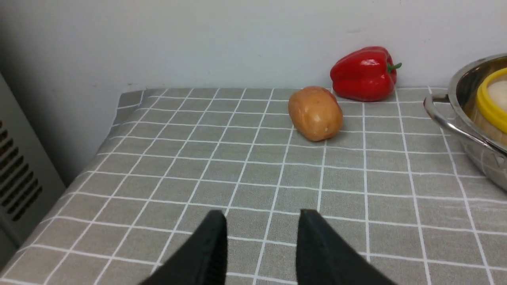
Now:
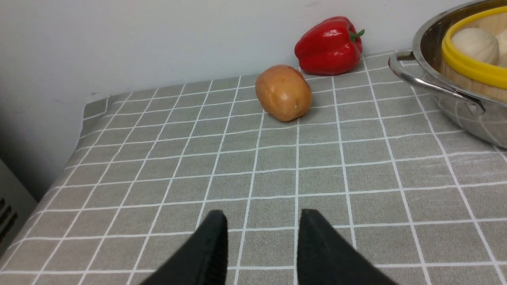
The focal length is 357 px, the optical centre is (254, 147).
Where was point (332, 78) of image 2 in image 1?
[363, 104]
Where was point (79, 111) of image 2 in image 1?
[114, 99]
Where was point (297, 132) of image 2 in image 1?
[324, 153]
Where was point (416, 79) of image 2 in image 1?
[448, 124]
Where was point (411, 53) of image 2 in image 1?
[446, 96]
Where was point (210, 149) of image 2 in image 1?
[238, 156]
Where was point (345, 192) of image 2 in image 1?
[365, 220]
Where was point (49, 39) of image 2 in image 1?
[98, 28]
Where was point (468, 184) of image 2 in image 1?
[485, 230]
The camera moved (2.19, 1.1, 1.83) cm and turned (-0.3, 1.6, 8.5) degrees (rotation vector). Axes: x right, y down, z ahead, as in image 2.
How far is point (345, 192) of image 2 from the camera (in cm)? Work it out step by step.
Match in image 1: (365, 220)
Lens distortion: small
Corrected for the turn = (365, 220) rotated by (0.3, -1.6, -8.5) degrees = (363, 201)
Shift in x = 363 − 345 = 18 px
Pixels from centre = 363 − 254 = 109 px
Depth = (focal length × move right − pixels from centre × move ahead) / shift = (357 × 2.19 − 109 × 1.83) / 18 = (781.83 − 199.47) / 18 = 582.36 / 18 = 32.4 cm
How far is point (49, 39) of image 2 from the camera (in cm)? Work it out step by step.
Match in image 1: (98, 28)
Lens distortion: small
Corrected for the turn = (98, 28) rotated by (0.3, -1.6, -8.5) degrees = (69, 50)
Shift in x = 69 − 49 = 20 px
Pixels from centre = 69 − 254 = -185 px
Depth = (focal length × move right − pixels from centre × move ahead) / shift = (357 × 2.19 − (-185) × 1.83) / 20 = (781.83 − (-338.55)) / 20 = 1120.38 / 20 = 56.0 cm
